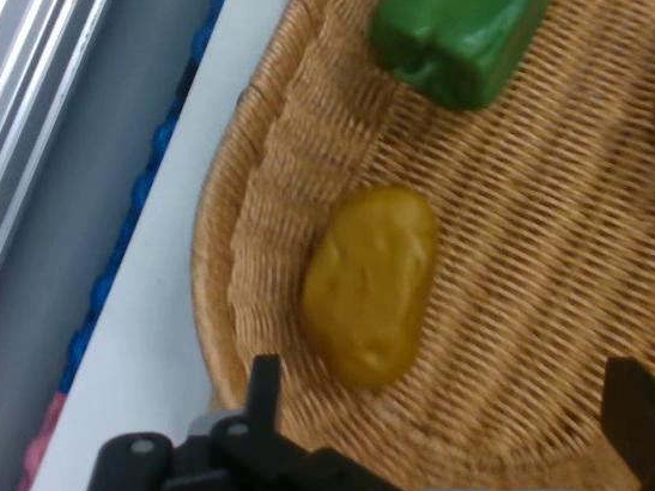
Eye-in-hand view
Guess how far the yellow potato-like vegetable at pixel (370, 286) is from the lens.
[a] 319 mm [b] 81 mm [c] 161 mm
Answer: [a]
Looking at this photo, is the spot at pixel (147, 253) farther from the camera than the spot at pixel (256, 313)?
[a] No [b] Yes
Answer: [b]
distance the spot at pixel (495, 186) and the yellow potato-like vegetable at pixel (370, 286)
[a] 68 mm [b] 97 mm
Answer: [b]
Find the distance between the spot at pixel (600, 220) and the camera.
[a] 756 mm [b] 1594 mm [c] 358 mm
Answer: [c]
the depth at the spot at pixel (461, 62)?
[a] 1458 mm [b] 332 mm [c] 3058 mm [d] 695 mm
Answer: [b]
